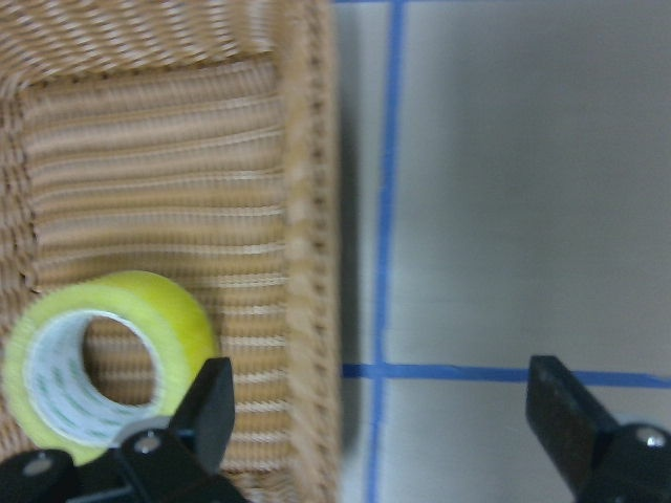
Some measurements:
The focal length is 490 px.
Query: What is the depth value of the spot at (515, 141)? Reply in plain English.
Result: The camera's distance to the spot at (515, 141) comes out to 301mm.
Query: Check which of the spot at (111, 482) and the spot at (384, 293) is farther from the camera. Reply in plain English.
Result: Of the spot at (111, 482) and the spot at (384, 293), the one sitting further away is the spot at (384, 293).
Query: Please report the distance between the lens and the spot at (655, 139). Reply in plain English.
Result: The estimated depth of the spot at (655, 139) from the camera is 295mm.
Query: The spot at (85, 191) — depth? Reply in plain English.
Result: The spot at (85, 191) appears at a camera distance of 323mm.
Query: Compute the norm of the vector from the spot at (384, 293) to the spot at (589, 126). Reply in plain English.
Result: Measured in 3D, the distance from the spot at (384, 293) to the spot at (589, 126) is 162mm.
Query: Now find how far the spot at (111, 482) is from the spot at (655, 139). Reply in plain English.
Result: From the spot at (655, 139) to the spot at (111, 482) it is 327mm.
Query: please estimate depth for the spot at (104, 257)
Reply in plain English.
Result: Seen from the camera, the spot at (104, 257) lies at a depth of 329mm.
